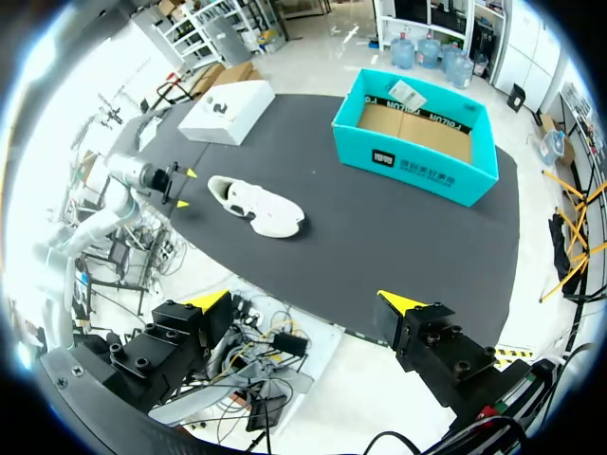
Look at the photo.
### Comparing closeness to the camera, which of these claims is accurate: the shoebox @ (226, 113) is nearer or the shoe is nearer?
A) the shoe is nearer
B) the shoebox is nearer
A) the shoe is nearer

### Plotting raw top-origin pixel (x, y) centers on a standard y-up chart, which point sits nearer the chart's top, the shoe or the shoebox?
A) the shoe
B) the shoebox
A) the shoe

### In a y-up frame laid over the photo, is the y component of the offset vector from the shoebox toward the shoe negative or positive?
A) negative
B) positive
A) negative

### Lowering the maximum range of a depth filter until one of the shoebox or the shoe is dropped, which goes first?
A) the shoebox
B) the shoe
A) the shoebox

